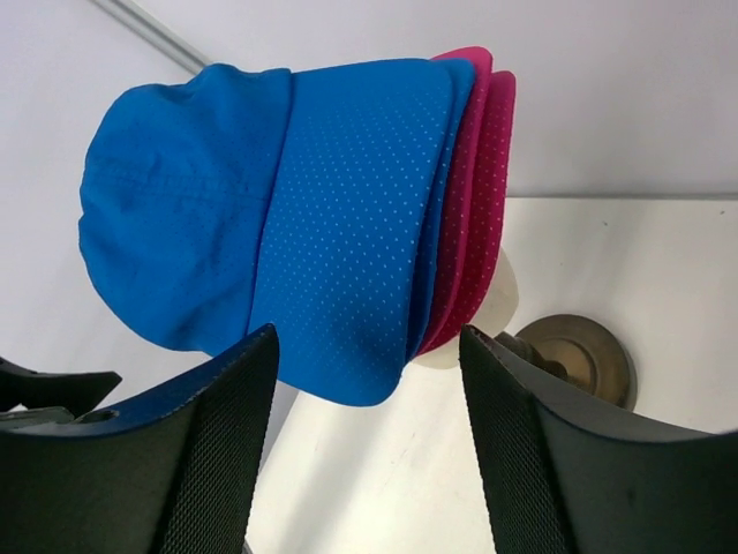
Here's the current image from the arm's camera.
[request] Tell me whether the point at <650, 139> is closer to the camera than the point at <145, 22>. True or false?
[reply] True
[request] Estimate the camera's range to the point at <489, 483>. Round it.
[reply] 11 cm
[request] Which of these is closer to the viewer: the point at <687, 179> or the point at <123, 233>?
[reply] The point at <123, 233>
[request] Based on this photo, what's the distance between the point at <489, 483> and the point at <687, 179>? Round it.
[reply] 49 cm
